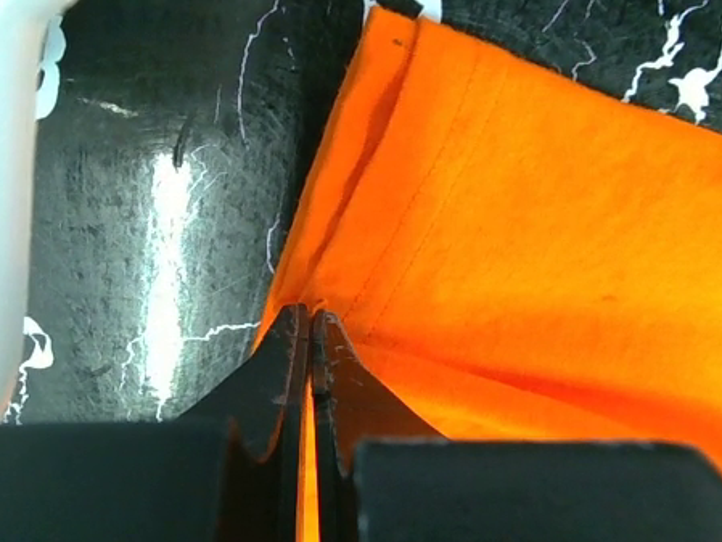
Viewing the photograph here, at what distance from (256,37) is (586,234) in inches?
3.61

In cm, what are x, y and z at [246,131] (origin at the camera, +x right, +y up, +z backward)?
(-2.7, 3.3, -14.7)

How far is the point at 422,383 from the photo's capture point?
164mm

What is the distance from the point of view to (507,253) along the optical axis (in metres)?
0.157

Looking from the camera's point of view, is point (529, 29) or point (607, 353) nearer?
point (529, 29)

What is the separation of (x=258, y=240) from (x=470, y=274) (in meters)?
0.054

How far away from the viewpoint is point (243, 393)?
0.092m

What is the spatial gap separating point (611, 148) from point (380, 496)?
0.137 meters

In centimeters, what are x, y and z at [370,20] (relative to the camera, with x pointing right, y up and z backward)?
(0.2, 5.6, -13.8)

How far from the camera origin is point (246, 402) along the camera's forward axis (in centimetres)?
8.8

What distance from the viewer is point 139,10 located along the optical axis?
0.443 ft

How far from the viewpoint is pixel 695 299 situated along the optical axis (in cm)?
16.5

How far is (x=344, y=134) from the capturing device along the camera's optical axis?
0.146m

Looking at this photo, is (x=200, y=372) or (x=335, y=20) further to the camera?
(x=200, y=372)

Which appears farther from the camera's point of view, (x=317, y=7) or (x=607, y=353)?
(x=607, y=353)

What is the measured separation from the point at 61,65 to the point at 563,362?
0.144m

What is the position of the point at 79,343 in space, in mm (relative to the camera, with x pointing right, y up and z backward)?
(-76, -20, -166)

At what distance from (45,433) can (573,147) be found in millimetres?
139

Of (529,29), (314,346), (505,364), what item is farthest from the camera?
(505,364)

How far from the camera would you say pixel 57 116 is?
14.3 cm

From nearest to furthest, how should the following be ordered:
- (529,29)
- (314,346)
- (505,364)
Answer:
(314,346) < (529,29) < (505,364)

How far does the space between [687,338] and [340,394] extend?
11.6cm

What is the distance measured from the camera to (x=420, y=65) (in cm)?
14.1
